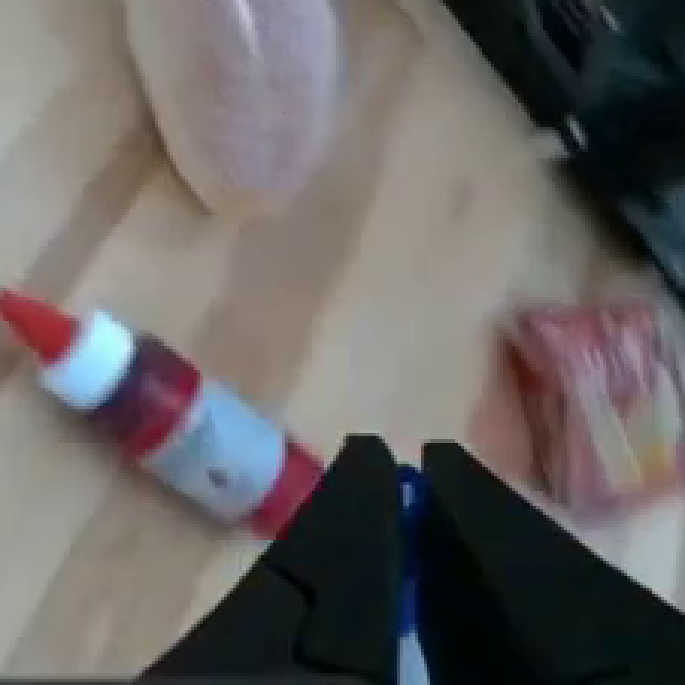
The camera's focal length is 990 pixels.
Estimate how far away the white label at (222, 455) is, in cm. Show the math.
Physical span ≈ 3.2 cm
Edges: (190, 498), (255, 414)
Span in the image = √((255 − 190)² + (498 − 414)²) = 106 px
Depth = focal length × physical span / span in the image = 990 × 3.2 / 106 = 29.9 cm
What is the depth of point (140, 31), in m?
0.336
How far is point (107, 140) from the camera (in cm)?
33.8
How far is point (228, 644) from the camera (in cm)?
6.3
